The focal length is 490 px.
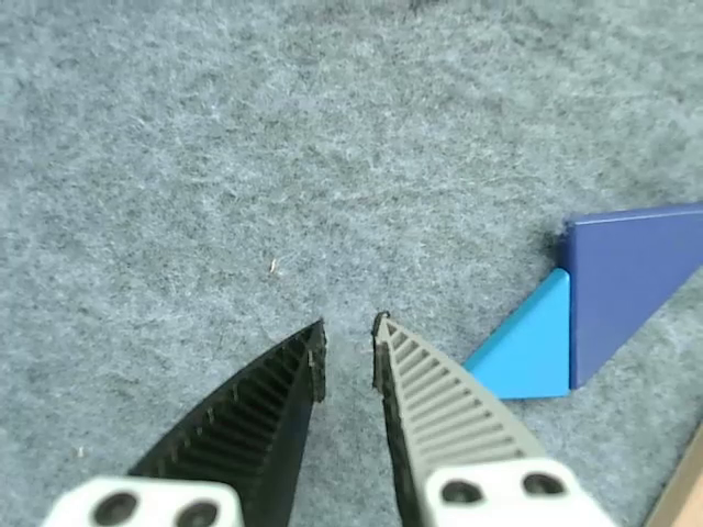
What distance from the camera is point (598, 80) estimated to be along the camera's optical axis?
127 mm

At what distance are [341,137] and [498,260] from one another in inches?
2.13

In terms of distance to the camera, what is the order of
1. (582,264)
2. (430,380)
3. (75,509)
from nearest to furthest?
(75,509) < (430,380) < (582,264)

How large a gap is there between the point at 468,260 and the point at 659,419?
0.073 metres

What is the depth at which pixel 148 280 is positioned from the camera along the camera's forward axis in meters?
0.140

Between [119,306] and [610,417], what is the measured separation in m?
0.144

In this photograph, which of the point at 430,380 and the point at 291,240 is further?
the point at 291,240

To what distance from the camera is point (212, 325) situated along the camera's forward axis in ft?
0.465

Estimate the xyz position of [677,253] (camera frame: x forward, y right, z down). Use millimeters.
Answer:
(126, 82, -3)

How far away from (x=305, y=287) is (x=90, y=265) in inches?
2.39

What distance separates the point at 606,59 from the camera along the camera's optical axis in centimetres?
12.6

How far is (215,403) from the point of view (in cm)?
9.5

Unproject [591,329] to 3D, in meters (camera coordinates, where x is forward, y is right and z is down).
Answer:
(0.130, 0.063, 0.017)

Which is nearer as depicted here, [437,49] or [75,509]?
[75,509]

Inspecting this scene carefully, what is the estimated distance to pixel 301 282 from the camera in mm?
138

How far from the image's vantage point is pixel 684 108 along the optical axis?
0.128 meters

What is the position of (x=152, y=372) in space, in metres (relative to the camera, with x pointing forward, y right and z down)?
(0.145, -0.058, 0.032)

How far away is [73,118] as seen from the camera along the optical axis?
0.133 meters

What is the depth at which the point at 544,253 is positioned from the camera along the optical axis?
0.135 m

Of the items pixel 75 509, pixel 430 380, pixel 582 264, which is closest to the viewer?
pixel 75 509

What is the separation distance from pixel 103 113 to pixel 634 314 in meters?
0.149

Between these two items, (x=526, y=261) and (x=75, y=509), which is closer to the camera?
(x=75, y=509)

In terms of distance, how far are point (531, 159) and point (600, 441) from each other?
8.4 centimetres
